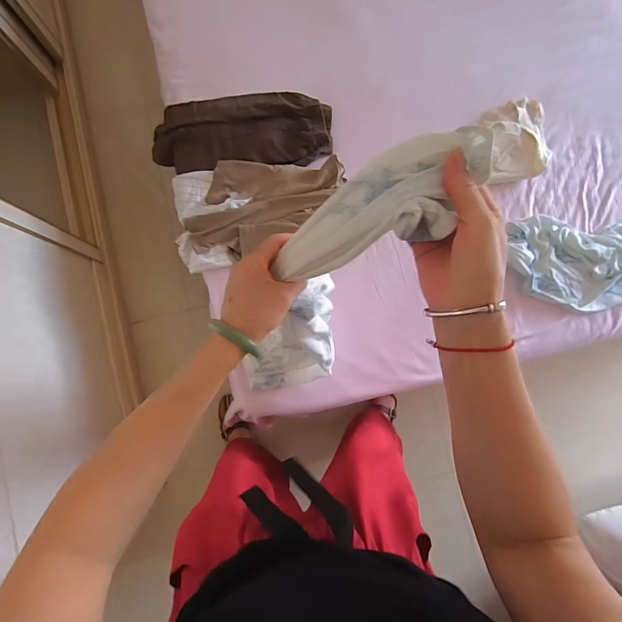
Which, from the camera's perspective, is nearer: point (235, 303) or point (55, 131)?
point (235, 303)

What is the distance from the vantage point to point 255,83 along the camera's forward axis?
91.9 cm

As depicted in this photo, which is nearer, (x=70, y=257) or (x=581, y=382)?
(x=70, y=257)

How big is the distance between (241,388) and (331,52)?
881mm

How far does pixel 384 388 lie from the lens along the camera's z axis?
0.857 m

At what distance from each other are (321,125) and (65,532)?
0.891 meters

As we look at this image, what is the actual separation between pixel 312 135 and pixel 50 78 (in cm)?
103.4

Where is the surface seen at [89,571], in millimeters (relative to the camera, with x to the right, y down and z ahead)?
(-157, 184, 254)

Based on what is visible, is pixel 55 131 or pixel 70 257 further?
pixel 55 131

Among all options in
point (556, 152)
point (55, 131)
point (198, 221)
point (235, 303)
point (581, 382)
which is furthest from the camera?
point (581, 382)

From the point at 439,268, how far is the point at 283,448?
126.2 centimetres

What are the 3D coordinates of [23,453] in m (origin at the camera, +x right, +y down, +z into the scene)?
(-0.553, 0.274, 0.692)

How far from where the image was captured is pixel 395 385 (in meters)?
0.855

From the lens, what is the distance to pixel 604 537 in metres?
1.150

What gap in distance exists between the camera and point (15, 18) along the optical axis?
3.456ft

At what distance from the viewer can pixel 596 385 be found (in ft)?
5.121

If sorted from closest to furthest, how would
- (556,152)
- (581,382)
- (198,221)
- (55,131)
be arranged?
(198,221)
(556,152)
(55,131)
(581,382)

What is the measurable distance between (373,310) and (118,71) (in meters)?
1.685

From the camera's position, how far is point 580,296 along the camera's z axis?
895mm

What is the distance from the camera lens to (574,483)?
1.728m

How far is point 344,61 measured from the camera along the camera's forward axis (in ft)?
3.035

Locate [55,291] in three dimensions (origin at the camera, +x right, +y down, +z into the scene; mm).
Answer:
(-656, -49, 924)

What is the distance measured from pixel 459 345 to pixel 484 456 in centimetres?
10.0
